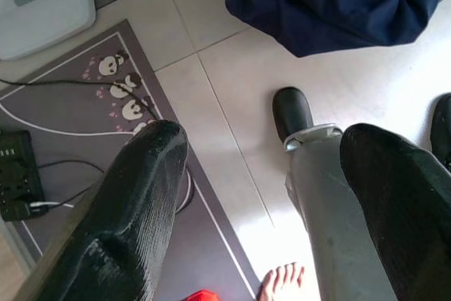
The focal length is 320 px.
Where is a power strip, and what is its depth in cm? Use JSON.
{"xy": [11, 159], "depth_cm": 67.6}
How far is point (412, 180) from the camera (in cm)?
6.6
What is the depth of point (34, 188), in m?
0.688
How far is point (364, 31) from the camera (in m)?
0.311
